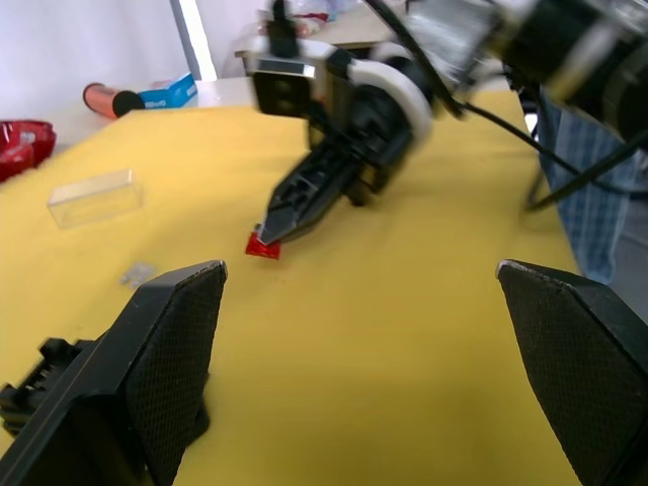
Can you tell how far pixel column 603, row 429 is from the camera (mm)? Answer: Roughly 64 mm from the viewpoint.
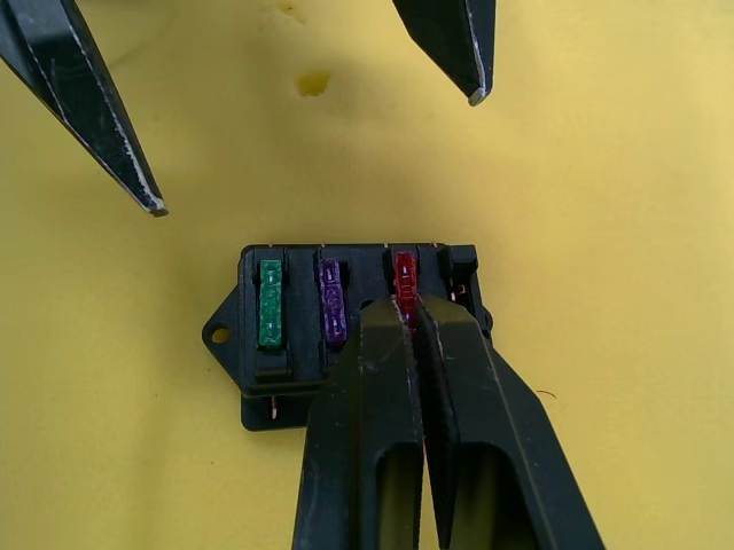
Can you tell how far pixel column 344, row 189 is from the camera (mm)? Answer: Roughly 147 mm from the viewpoint.
